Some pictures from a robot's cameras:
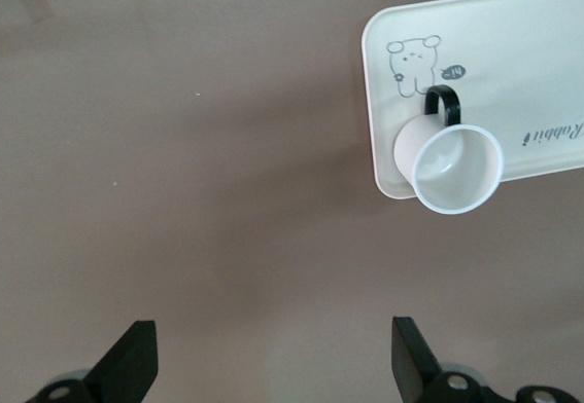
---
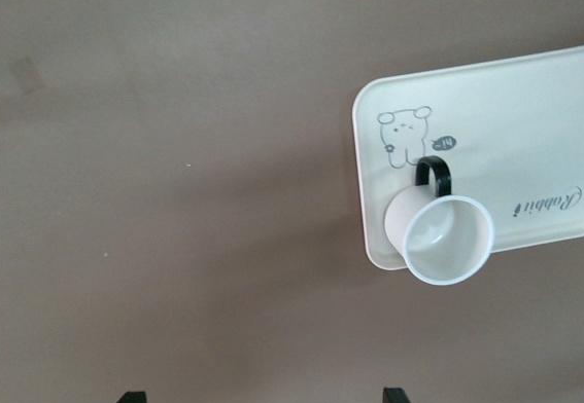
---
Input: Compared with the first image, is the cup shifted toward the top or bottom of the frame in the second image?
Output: Bottom
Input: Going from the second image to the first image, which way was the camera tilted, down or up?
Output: Down
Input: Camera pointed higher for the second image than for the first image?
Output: Yes
